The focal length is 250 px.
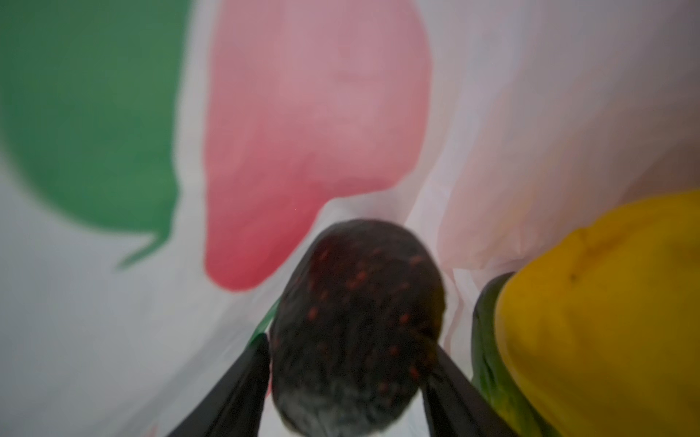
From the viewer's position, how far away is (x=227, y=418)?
6.0 cm

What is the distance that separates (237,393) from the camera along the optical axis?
0.065m

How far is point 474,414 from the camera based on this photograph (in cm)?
5.7

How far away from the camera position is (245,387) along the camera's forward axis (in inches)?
2.74

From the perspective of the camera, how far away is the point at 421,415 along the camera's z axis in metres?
0.250

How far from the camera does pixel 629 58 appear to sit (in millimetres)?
80

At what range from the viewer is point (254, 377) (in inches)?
2.98

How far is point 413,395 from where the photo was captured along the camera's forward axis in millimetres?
71

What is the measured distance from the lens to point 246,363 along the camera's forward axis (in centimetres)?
7.5
